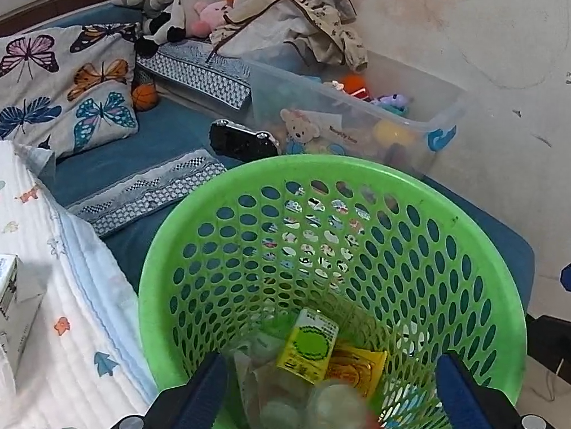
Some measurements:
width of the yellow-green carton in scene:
5.3 centimeters.
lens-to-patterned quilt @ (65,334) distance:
16.4 centimeters.
